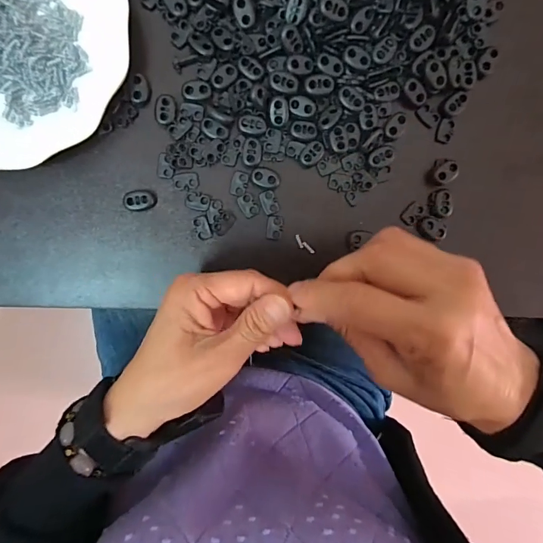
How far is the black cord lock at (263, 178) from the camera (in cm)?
29.7
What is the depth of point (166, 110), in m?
0.285
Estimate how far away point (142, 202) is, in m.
0.290
